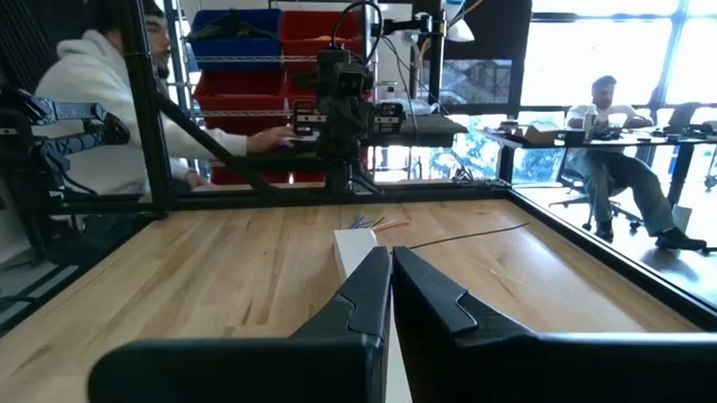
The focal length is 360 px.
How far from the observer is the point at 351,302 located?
0.07m

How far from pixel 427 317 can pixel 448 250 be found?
505mm

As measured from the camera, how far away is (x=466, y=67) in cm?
329.3

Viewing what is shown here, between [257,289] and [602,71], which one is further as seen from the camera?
[602,71]

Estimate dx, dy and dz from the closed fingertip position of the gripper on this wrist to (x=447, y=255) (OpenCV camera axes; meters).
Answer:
(0.120, 0.060, 0.432)

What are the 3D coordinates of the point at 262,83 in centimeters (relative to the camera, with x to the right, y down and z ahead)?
(-57.3, -70.9, 215.7)

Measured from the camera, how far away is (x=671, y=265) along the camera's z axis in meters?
2.37

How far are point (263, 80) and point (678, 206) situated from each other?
3029 mm

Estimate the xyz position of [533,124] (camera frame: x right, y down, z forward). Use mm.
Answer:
(1026, -459, 2135)

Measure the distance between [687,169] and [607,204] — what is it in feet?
2.00

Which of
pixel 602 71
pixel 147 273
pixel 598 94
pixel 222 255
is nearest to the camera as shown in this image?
pixel 147 273

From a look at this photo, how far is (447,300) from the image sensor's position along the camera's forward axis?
71 mm

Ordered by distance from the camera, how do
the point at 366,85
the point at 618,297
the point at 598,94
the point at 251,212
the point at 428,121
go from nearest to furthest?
1. the point at 618,297
2. the point at 366,85
3. the point at 251,212
4. the point at 428,121
5. the point at 598,94

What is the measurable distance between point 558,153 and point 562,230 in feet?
9.67

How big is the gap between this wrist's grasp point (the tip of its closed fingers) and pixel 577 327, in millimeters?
370

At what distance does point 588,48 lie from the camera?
338.3cm

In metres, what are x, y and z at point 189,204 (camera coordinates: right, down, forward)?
(-0.346, 0.003, 0.741)

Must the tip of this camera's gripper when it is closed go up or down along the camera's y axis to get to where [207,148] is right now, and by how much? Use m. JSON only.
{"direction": "up", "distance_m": 0.125}

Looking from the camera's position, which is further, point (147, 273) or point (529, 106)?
point (529, 106)

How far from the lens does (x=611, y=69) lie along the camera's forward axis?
344.0 cm

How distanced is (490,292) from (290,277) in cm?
25.5

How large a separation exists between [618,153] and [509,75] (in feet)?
3.93

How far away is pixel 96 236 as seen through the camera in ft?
2.02

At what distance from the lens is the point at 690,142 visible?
2.19 m

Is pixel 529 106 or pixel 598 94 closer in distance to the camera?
pixel 598 94

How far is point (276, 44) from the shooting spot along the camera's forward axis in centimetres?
210.2

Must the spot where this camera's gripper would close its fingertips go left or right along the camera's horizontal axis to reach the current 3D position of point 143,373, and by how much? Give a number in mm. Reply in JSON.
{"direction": "left", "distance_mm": 31}
